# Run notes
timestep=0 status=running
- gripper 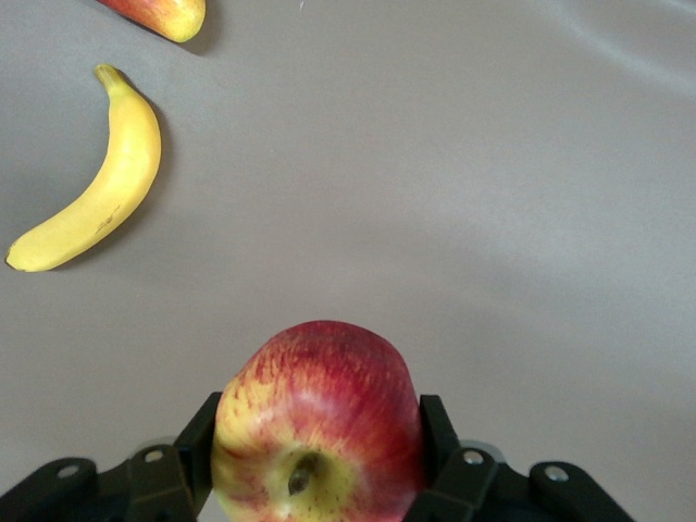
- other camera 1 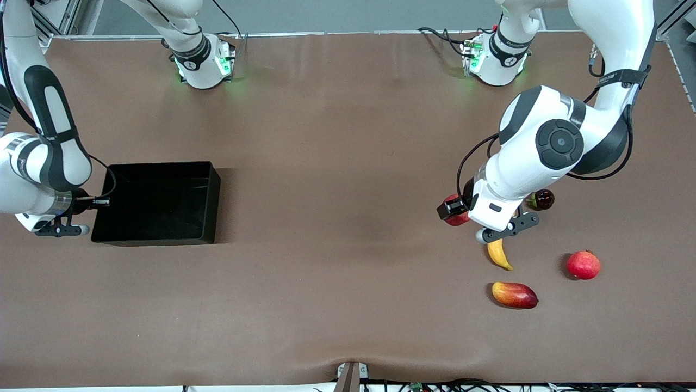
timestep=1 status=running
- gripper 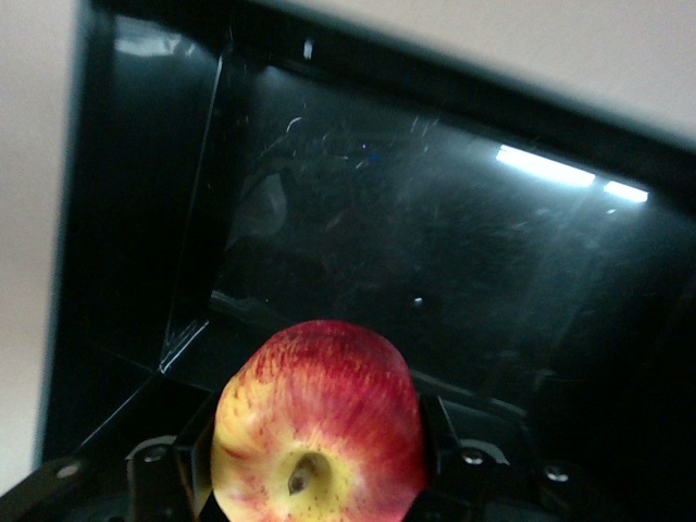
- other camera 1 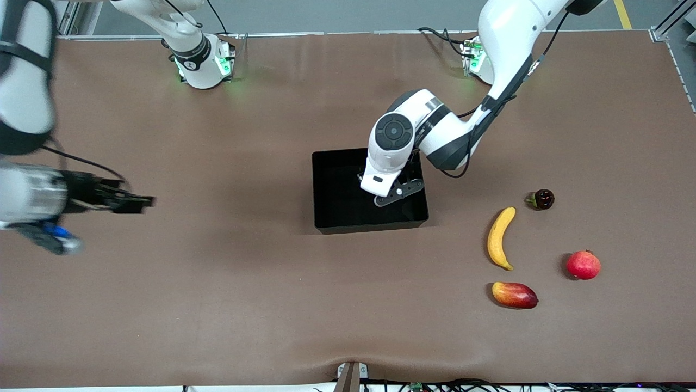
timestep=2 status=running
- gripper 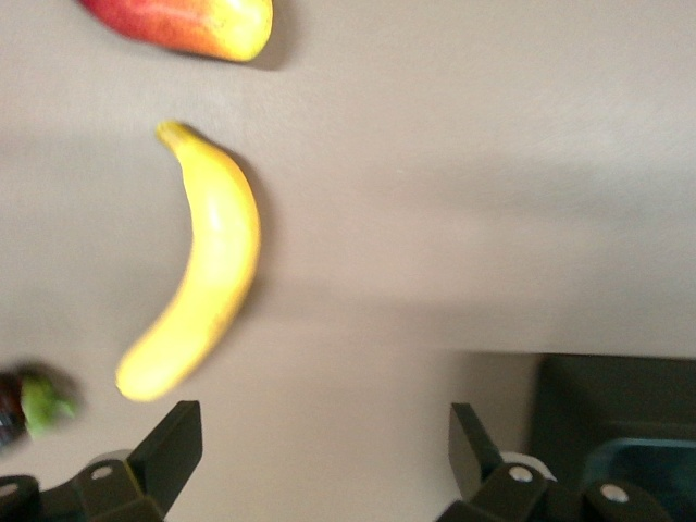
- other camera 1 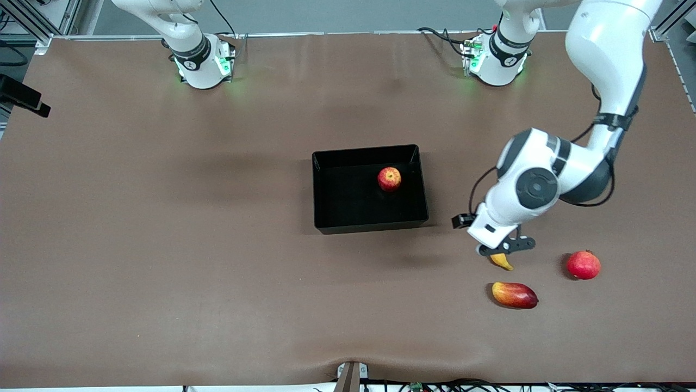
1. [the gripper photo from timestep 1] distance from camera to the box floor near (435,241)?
approx. 25.1 cm
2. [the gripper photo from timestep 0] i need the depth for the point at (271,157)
approx. 38.2 cm
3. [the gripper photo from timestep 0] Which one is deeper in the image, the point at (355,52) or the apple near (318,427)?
the point at (355,52)
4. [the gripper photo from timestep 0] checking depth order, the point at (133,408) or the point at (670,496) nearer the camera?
the point at (133,408)
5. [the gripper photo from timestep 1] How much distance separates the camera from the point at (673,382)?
approx. 24.8 cm
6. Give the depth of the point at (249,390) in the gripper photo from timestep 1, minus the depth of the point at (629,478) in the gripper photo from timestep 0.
-38.3 cm
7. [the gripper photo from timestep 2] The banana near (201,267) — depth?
approx. 25.4 cm
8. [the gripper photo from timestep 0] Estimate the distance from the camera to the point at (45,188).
approx. 37.0 cm
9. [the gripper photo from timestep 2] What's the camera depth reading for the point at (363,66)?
approx. 25.2 cm
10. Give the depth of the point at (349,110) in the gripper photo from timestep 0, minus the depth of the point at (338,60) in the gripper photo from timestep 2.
12.6 cm
